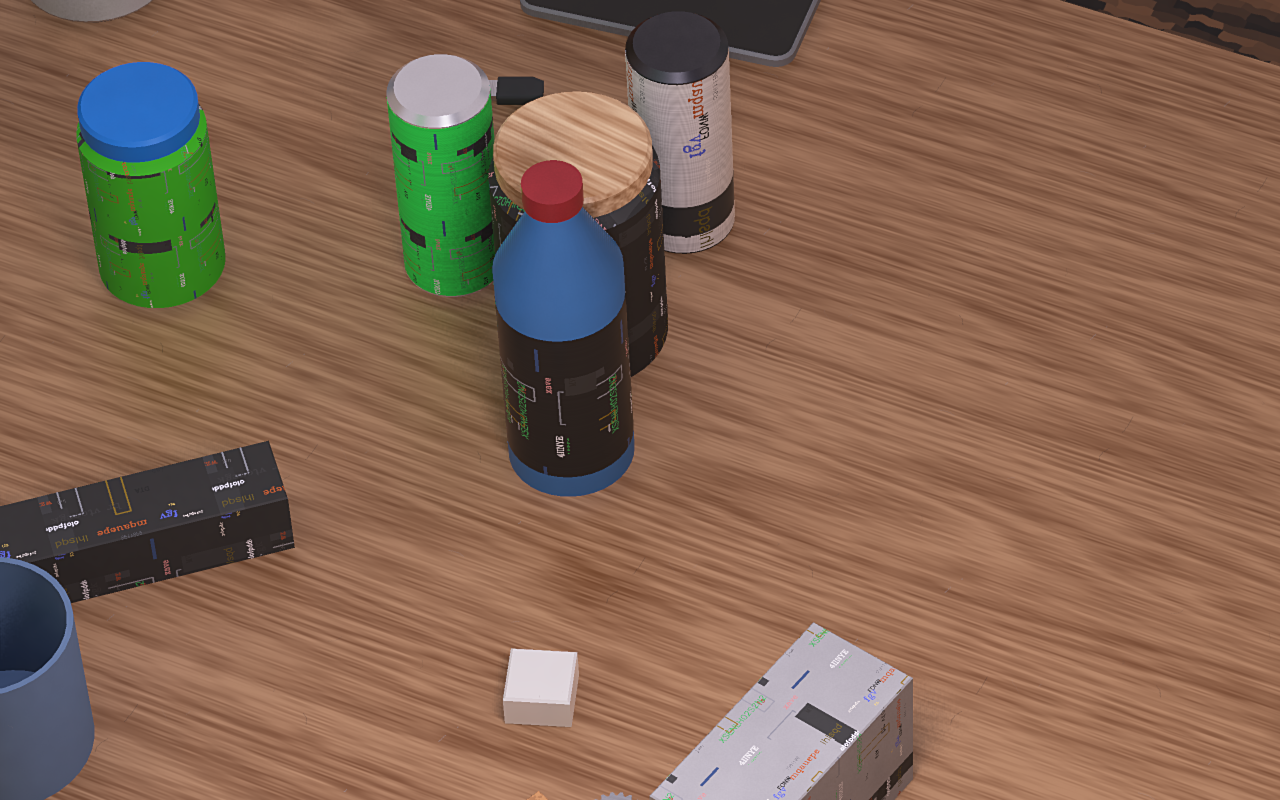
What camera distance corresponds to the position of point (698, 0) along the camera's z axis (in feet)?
9.39

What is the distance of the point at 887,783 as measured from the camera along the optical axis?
2.48 metres

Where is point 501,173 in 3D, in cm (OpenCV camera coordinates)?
(-6.9, -11.3, 259.7)

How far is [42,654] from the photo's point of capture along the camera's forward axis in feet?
8.38

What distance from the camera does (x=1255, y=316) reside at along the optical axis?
2.70m

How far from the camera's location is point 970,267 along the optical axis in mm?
2732

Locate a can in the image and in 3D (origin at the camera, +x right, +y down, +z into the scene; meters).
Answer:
[443, 172], at (-0.100, -0.116, 2.658)

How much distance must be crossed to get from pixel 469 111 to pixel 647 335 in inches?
5.86

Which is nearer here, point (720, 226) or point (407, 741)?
point (407, 741)

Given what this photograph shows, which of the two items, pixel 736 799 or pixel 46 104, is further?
pixel 46 104

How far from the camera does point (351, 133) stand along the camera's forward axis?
2.82 metres

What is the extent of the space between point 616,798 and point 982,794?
0.579 feet

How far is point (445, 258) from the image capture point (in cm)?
270.5

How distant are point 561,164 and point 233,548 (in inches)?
10.46

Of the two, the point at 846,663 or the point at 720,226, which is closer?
the point at 846,663

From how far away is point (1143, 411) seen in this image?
2.66m

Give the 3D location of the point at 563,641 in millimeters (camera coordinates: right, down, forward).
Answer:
(-38, 120, 2574)

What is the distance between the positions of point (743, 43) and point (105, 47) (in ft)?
1.16

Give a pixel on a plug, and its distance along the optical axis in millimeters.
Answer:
(516, 90), 2824 millimeters
